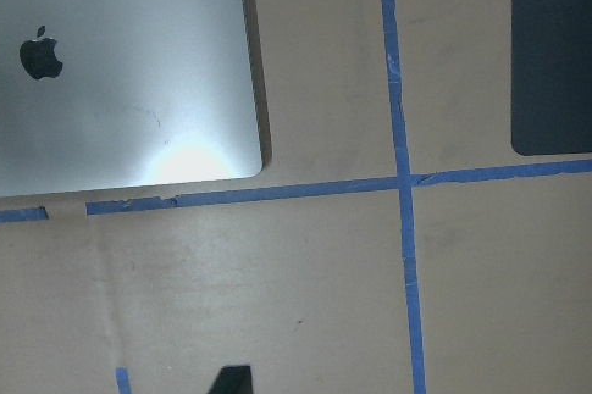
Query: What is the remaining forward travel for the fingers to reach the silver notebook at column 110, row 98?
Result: Estimated 27.3 centimeters.
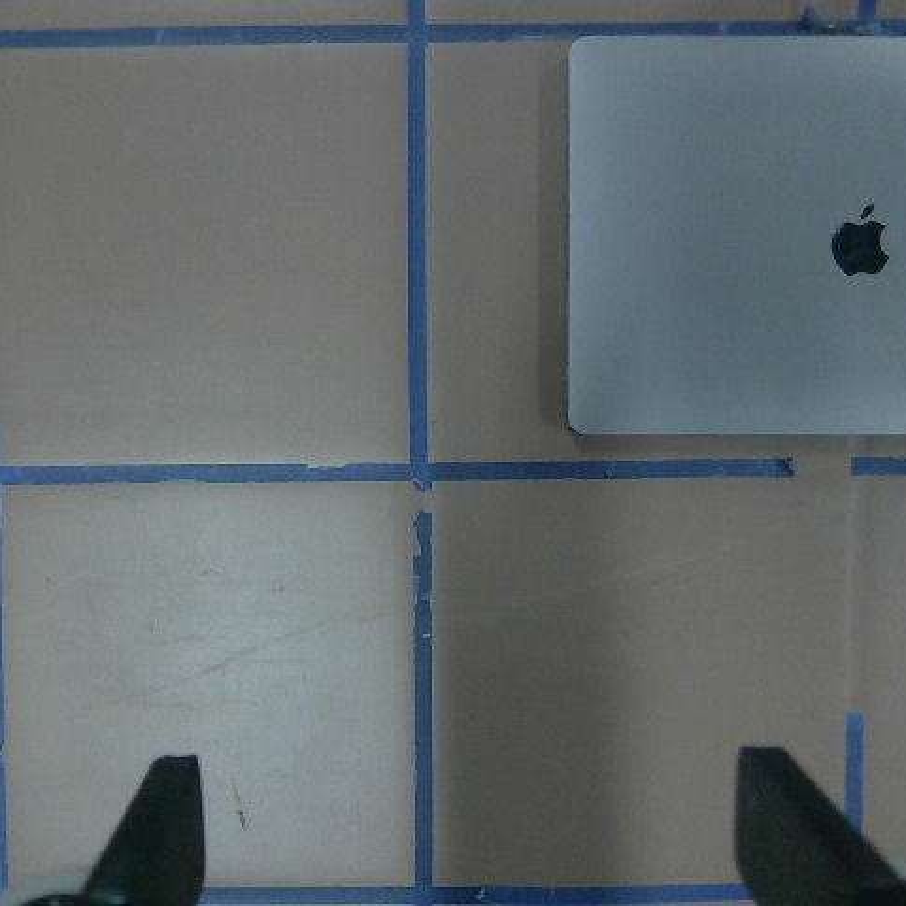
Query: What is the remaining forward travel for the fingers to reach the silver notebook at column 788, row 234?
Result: Estimated 33.3 centimeters.
